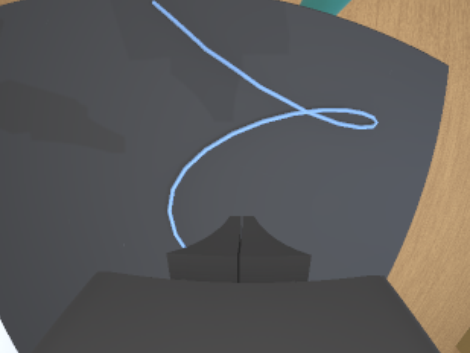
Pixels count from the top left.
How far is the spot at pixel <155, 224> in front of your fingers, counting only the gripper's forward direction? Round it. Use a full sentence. The gripper's remaining advance to be level with the spot at pixel <155, 224> is 8 cm.
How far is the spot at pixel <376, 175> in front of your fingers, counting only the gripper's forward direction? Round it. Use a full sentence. The gripper's remaining advance to be level with the spot at pixel <376, 175> is 8 cm.
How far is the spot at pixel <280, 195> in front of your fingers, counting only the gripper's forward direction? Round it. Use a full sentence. The gripper's remaining advance to be level with the spot at pixel <280, 195> is 8 cm.
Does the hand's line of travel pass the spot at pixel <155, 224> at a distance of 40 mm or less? no
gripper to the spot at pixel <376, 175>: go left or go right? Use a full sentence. To bring the tool in line with the spot at pixel <376, 175>, nudge it right.
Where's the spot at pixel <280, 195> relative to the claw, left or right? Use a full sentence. In this image, the spot at pixel <280, 195> sits on the gripper's right.
